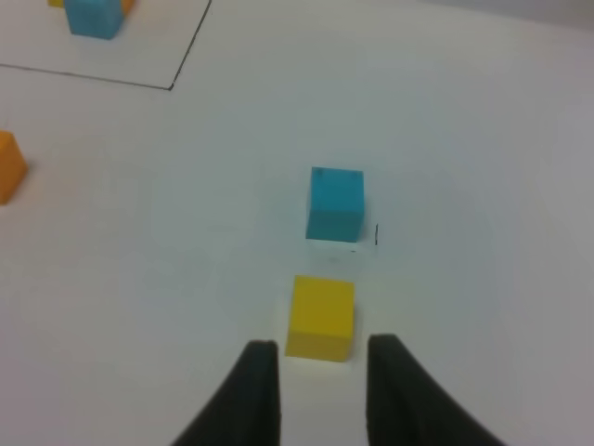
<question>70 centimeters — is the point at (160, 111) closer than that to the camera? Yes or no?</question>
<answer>yes</answer>
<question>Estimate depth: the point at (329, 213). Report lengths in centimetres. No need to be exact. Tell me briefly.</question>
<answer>About 41 centimeters.</answer>
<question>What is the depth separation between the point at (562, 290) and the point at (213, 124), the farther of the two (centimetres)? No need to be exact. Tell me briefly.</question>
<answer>Just about 9 centimeters.</answer>
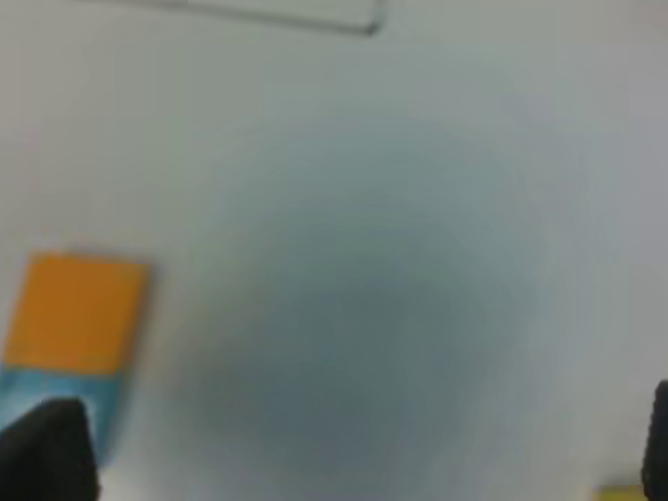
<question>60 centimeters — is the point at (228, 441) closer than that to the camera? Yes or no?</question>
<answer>yes</answer>
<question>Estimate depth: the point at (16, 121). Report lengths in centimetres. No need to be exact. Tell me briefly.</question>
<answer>About 31 centimeters.</answer>
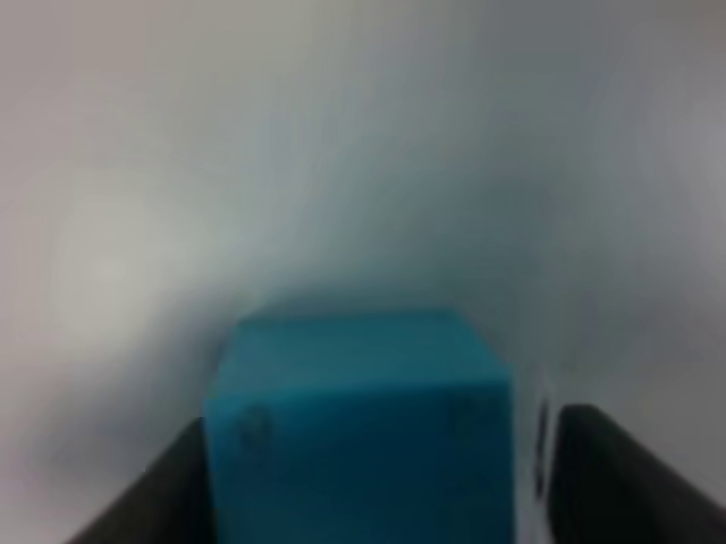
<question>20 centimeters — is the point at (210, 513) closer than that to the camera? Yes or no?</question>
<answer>yes</answer>
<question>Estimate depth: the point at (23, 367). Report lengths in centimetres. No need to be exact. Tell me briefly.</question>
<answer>About 12 centimeters.</answer>
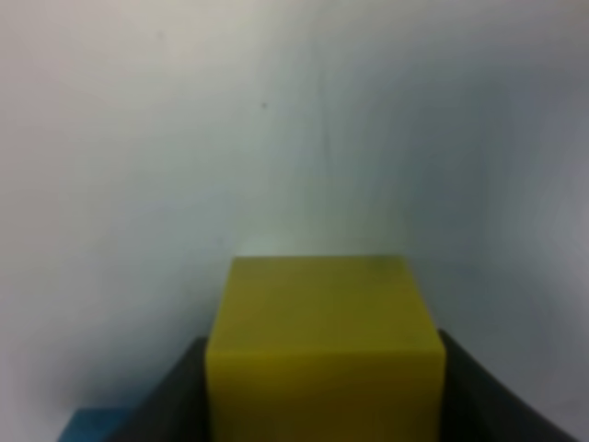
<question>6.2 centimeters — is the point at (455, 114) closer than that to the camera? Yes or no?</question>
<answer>no</answer>
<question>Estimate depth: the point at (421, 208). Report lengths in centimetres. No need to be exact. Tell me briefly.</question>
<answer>About 12 centimeters.</answer>
